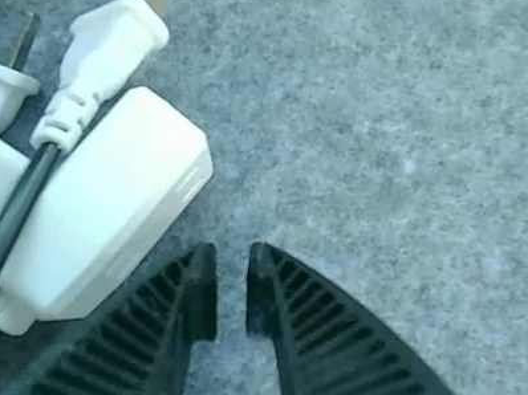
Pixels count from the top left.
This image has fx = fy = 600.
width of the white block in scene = 24 millimetres
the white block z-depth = 116 millimetres
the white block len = 47 millimetres
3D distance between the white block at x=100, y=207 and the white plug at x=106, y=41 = 39 millimetres
